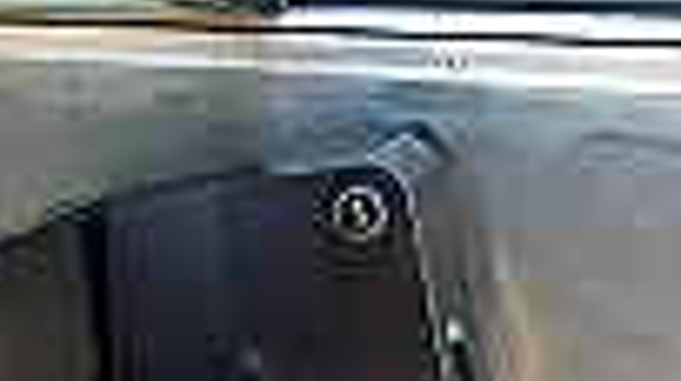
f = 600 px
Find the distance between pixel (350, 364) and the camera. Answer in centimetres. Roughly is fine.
~65 cm.
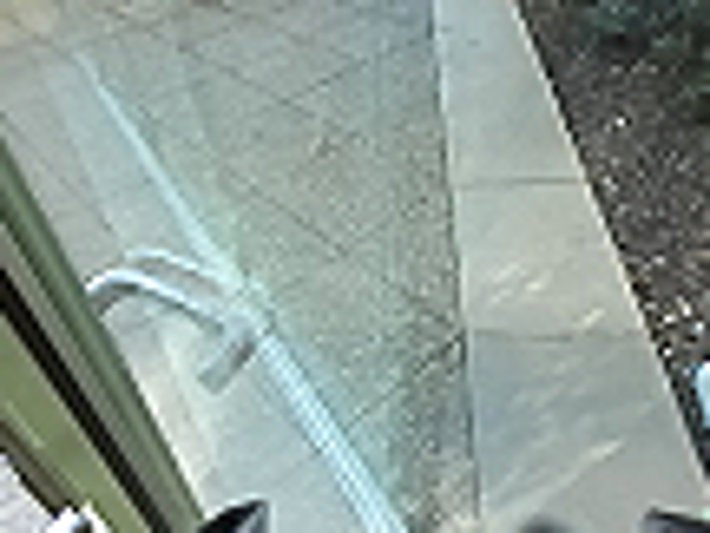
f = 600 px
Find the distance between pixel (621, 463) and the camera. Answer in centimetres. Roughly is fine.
~117 cm.
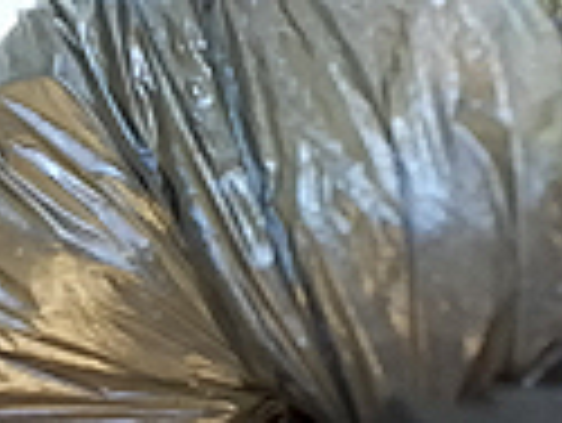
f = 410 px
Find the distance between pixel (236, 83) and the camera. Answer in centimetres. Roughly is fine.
~13 cm.
